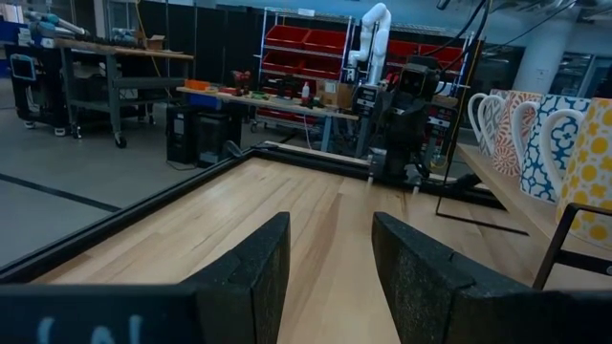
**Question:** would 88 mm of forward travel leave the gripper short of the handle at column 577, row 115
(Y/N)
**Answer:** Y

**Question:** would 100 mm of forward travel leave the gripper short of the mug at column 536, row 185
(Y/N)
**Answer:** Y

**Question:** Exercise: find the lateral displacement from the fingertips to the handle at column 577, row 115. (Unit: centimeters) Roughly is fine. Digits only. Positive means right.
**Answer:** 22

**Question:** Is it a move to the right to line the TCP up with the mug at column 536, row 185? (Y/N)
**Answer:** Y

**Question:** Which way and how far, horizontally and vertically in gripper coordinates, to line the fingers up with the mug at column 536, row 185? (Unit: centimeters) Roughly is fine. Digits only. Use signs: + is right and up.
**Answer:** 23, -7

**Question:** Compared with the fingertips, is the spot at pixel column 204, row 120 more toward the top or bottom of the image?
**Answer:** top

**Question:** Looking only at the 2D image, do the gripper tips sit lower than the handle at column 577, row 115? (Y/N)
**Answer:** Y

